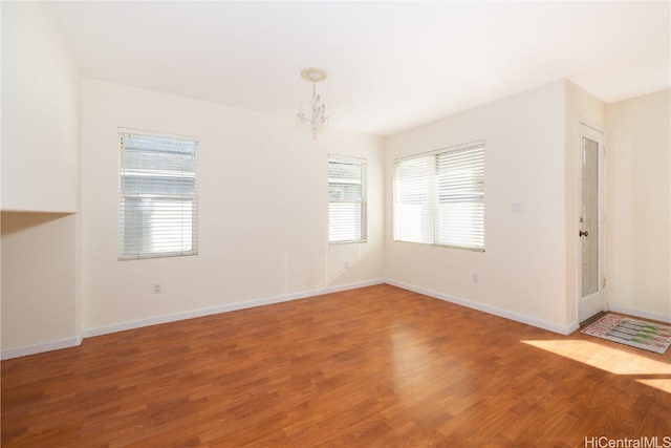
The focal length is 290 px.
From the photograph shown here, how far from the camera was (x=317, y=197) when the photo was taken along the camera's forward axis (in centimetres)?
459

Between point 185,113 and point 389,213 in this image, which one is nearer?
point 185,113

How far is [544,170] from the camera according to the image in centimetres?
319

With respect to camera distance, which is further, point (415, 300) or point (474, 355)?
point (415, 300)

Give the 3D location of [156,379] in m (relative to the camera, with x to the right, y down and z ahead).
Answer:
(-1.40, 1.21, 2.28)

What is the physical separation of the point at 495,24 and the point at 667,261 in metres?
3.40

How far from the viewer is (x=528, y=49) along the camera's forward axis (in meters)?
2.52

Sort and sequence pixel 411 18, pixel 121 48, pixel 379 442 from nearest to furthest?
pixel 379 442 < pixel 411 18 < pixel 121 48

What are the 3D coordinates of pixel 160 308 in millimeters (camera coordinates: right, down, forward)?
(-2064, 1004, 3441)

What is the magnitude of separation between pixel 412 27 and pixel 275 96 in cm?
182

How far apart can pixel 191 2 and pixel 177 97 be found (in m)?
1.79

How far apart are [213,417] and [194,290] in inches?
82.3

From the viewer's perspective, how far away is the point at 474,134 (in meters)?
3.88

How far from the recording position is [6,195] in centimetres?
138

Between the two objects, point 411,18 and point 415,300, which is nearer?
point 411,18

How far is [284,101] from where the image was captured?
364 centimetres

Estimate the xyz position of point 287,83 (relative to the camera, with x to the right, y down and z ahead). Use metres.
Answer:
(-0.52, -1.52, 3.15)

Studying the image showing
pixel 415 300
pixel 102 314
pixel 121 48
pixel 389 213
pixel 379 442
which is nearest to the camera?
pixel 379 442

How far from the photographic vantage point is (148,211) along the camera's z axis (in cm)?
338

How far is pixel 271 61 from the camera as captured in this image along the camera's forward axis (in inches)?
106

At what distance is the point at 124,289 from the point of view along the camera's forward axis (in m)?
3.24

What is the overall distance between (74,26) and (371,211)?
421 cm

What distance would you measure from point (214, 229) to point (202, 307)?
1.01m
